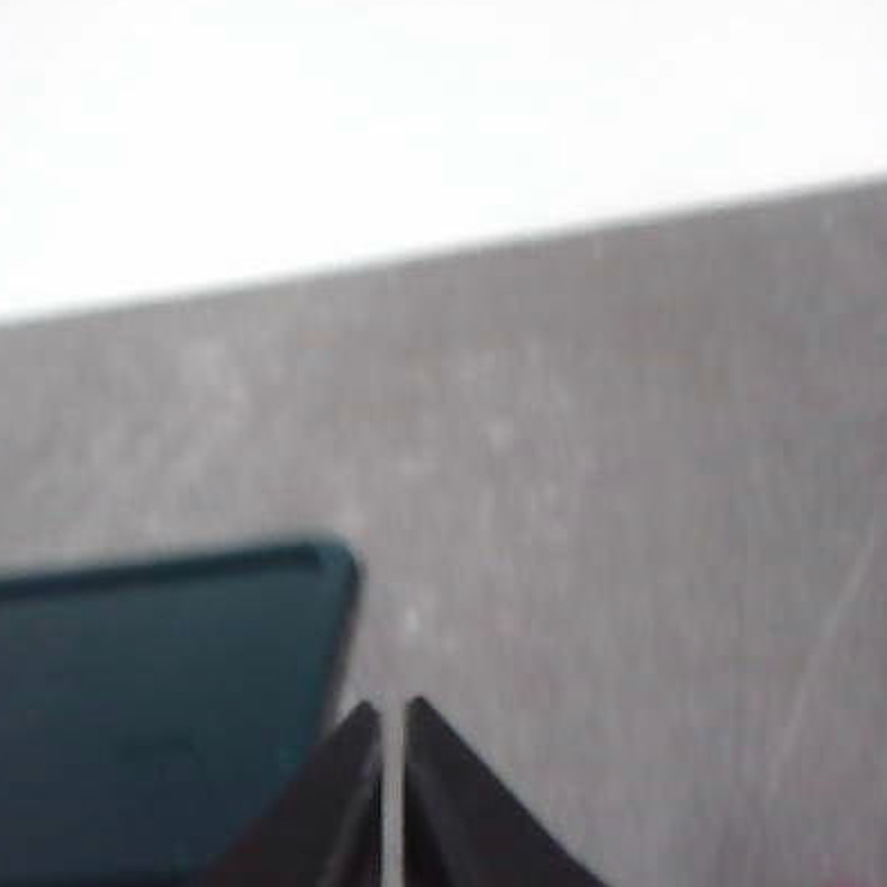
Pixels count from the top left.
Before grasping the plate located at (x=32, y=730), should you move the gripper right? Nope.
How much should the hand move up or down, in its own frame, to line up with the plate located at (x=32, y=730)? It's 132 mm down in the gripper's frame.
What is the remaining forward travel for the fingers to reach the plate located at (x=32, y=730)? Looks like 193 mm.
